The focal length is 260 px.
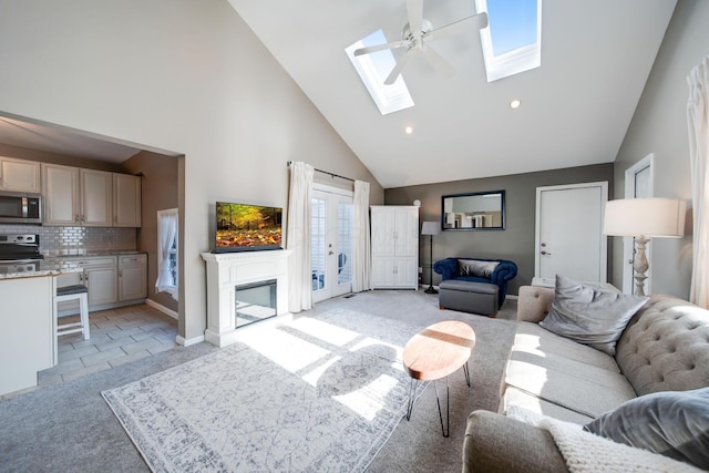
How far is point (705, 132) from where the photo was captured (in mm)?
1699

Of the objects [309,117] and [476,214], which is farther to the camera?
[476,214]

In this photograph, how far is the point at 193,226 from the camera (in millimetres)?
2885

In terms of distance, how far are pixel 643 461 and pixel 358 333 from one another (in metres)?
2.70

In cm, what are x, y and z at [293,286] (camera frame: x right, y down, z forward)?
(-92, 74, 394)

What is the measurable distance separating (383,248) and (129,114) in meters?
4.38

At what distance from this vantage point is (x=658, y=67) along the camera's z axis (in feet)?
8.64

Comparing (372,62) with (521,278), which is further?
(521,278)

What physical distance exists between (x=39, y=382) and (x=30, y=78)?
2.37m

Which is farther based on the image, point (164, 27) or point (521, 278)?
point (521, 278)

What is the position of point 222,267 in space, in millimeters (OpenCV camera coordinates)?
(-1432, 336, 2857)

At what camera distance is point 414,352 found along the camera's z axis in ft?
5.93

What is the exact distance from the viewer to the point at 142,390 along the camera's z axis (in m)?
2.04

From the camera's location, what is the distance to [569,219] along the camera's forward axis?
14.4 ft

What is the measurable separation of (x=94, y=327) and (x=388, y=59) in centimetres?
525

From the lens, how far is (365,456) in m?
1.44

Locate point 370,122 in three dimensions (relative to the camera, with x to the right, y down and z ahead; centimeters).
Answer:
(27, -195, 452)

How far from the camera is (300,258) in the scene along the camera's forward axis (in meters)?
4.02

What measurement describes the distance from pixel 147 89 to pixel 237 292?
222cm

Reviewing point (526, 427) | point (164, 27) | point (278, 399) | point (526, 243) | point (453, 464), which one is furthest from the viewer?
point (526, 243)

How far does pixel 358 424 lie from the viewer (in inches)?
65.8

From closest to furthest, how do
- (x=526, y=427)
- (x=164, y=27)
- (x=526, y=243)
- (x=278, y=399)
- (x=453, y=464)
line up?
(x=526, y=427), (x=453, y=464), (x=278, y=399), (x=164, y=27), (x=526, y=243)

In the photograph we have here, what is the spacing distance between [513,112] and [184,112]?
4125 millimetres
